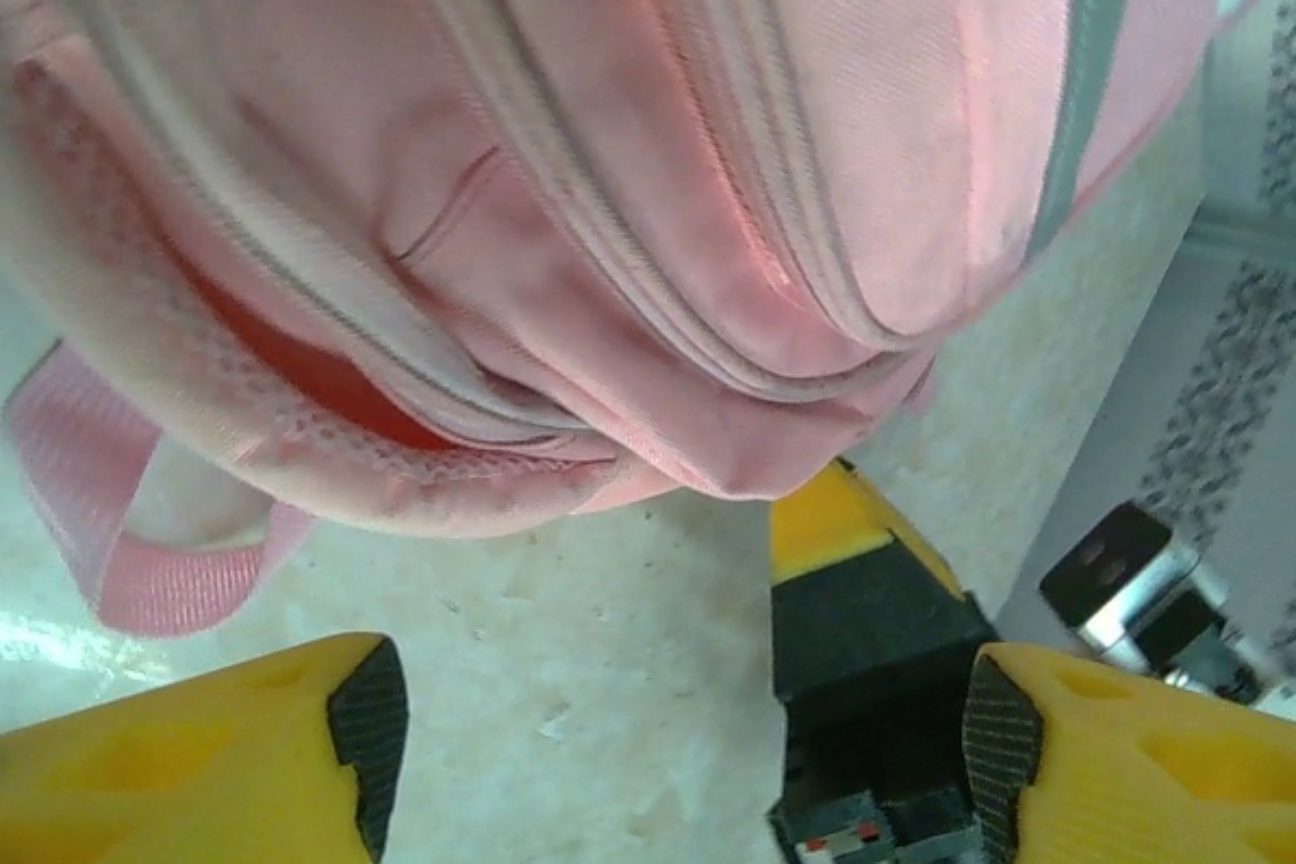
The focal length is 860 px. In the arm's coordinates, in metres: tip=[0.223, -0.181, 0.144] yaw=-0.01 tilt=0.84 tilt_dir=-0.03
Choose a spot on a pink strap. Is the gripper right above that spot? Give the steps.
Pink strap: pixel (81, 443)
Spot straight below the gripper: (345, 444)
Offset right in the picture ≈ -0.025 m
Offset up in the picture ≈ -0.014 m
Picture right, in the arm's axes = (cos(yaw), sin(yaw)) = (cos(-0.01), sin(-0.01)) = (1.000, -0.010)
Picture up, in the arm's axes = (-sin(yaw), cos(yaw)) = (0.010, 1.000)
Move = offset right × picture right + offset up × picture up = -0.025 × (1.000, -0.010) + (-0.014) × (0.010, 1.000) = (-0.025, -0.014) m
New position = tip + move = (0.223, -0.181) + (-0.025, -0.014) = (0.198, -0.195) m
Distance to move = √((-0.025)² + (-0.014)²) = 0.029 m
Lined up (within 0.02 m)? 0.029 ≥ 0.02, so no
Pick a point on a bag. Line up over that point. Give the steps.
Bag: pixel (483, 189)
Spot straight below the gripper: (345, 444)
Offset right in the picture ≈ 0.030 m
Offset up in the picture ≈ 0.035 m
Picture right, in the arm's axes = (cos(yaw), sin(yaw)) = (cos(-0.01), sin(-0.01)) = (1.000, -0.010)
Picture up, in the arm's axes = (-sin(yaw), cos(yaw)) = (0.010, 1.000)
Move = offset right × picture right + offset up × picture up = 0.030 × (1.000, -0.010) + 0.035 × (0.010, 1.000) = (0.030, 0.035) m
New position = tip + move = (0.223, -0.181) + (0.030, 0.035) = (0.253, -0.146) m
Distance to move = √(0.030² + 0.035²) = 0.046 m
Lined up before the move (within 0.02 m)? 0.046 ≥ 0.02, so no
